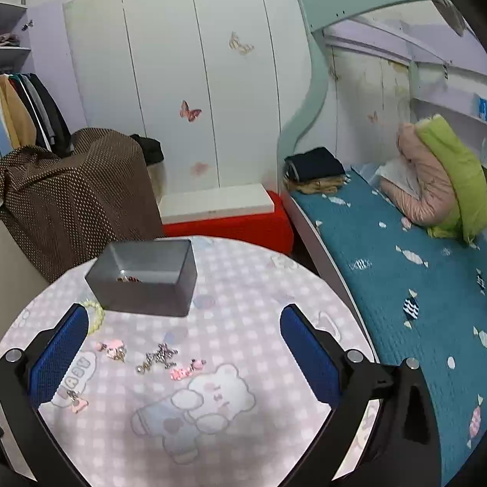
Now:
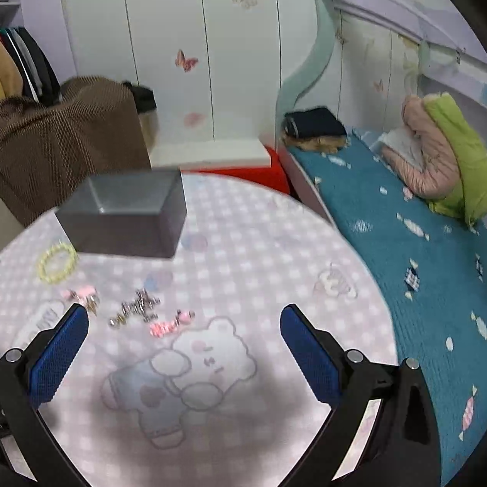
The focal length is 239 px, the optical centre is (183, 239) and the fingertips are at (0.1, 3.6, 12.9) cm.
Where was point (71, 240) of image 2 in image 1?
[98, 299]
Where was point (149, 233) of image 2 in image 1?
[167, 297]
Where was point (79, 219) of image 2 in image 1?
[106, 284]
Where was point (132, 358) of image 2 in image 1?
[156, 396]
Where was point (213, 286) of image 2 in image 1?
[220, 339]
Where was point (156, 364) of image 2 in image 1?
[176, 400]
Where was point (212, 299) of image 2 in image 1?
[219, 349]
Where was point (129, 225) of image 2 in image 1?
[151, 291]
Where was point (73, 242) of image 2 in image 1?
[101, 302]
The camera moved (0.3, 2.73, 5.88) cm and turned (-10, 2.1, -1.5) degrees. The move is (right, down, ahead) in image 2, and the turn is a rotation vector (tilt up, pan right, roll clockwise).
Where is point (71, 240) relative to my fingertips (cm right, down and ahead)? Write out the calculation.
Same point in image 1: (98, 299)
Lens distortion: too large to triangulate
Depth by eye ≈ 28.8 cm
Right of the camera ≈ -14.6 cm
Down from the camera ≈ 0.1 cm
Offset = (right, down, depth) - fingertips = (-14.6, 0.1, 28.8) - (0.1, 3.6, 12.9) = (-14.7, -3.5, 15.9) cm
If I closed now, would that point be between the fingertips? no
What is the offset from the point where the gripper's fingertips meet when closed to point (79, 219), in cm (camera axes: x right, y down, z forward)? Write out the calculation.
Same point in image 1: (106, 284)
Lens distortion: too large to triangulate
Depth by eye ≈ 25.5 cm
Right of the camera ≈ -11.9 cm
Down from the camera ≈ -2.3 cm
Offset = (right, down, depth) - fingertips = (-11.9, -2.3, 25.5) - (0.1, 3.6, 12.9) = (-12.0, -5.9, 12.6) cm
If I closed now, would that point be between the fingertips? no
